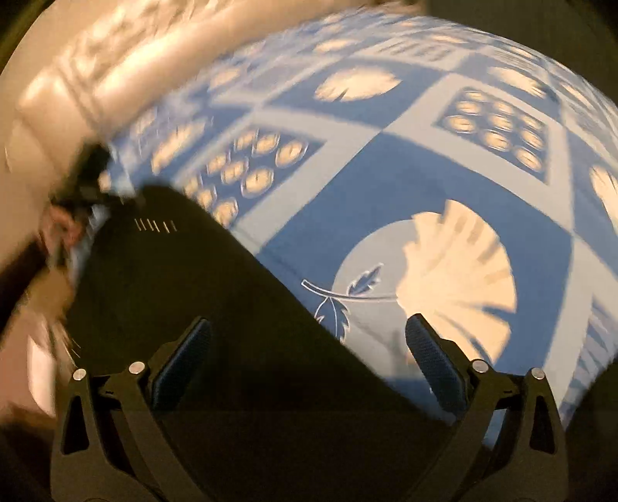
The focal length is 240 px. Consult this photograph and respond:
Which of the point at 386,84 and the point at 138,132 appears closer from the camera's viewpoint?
the point at 386,84

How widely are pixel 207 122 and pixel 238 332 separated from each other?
40.6cm

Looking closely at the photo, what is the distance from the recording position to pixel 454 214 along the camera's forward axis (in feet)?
0.556

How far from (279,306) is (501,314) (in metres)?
0.164

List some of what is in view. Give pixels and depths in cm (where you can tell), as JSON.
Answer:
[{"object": "pants", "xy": [193, 290], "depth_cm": 18.6}, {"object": "bedspread", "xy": [386, 185], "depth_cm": 20.1}, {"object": "cream tufted headboard", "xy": [97, 70]}]

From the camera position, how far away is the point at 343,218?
19.6cm

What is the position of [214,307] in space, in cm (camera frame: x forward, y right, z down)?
(17.4, -7.4, 4.4)

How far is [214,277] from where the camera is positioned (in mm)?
189

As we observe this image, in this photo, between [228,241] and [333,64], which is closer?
[228,241]

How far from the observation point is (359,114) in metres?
0.265

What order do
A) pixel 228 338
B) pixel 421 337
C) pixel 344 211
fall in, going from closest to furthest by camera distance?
pixel 421 337 < pixel 228 338 < pixel 344 211

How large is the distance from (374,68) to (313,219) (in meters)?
0.361

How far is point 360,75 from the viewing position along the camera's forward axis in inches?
12.86

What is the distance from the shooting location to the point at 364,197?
0.658ft

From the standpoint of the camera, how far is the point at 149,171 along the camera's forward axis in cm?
36.7

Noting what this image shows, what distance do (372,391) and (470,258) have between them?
4.65 inches

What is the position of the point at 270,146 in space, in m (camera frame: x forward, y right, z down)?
(0.276, -0.048, -0.131)

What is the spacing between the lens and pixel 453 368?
6.6 cm
